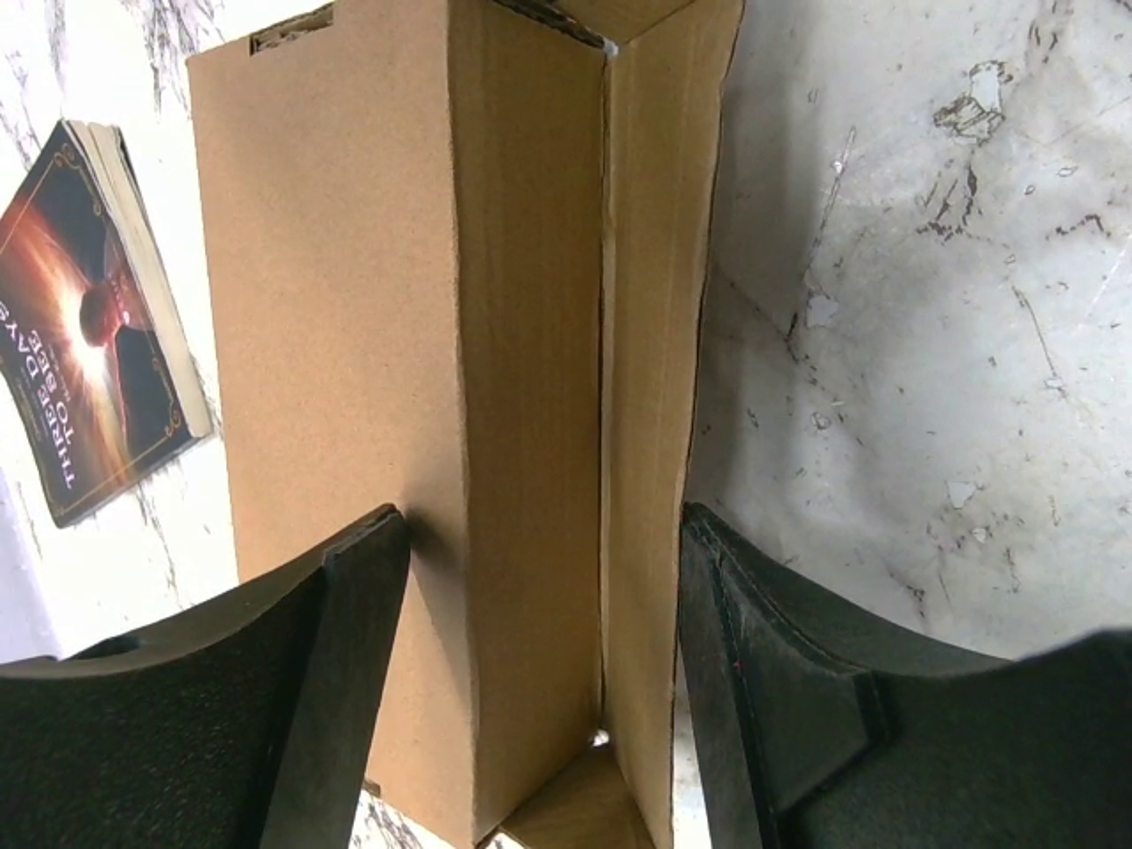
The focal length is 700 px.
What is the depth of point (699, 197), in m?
0.130
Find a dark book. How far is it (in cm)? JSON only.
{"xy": [96, 363], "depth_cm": 33.6}
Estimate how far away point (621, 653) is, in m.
0.168
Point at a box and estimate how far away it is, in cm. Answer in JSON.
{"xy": [457, 193], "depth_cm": 12.6}
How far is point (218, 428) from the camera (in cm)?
29.7
